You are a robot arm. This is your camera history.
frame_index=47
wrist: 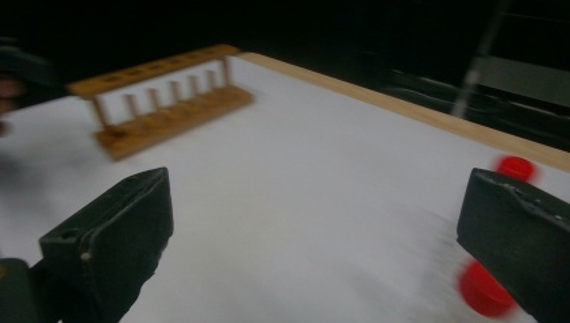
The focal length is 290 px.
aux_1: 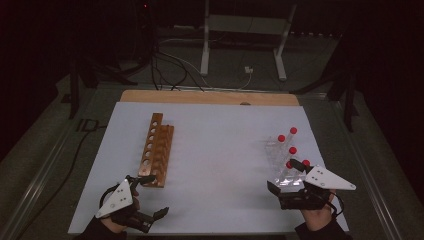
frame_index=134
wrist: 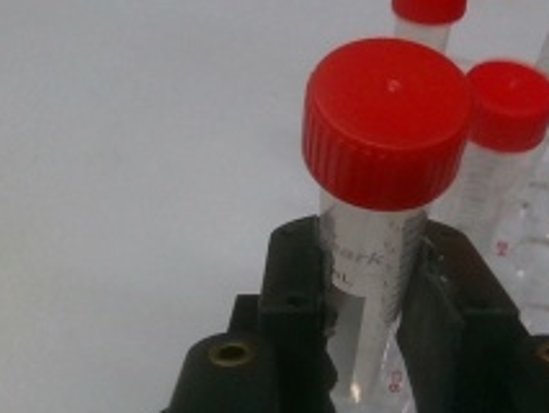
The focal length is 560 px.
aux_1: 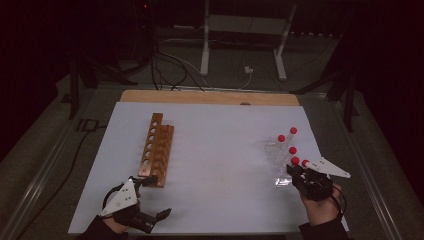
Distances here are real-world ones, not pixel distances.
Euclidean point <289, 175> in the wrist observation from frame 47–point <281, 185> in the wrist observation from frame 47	0.9 inches
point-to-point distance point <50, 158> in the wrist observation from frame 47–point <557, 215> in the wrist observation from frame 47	18.8 inches
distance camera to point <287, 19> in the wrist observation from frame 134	14.7 inches
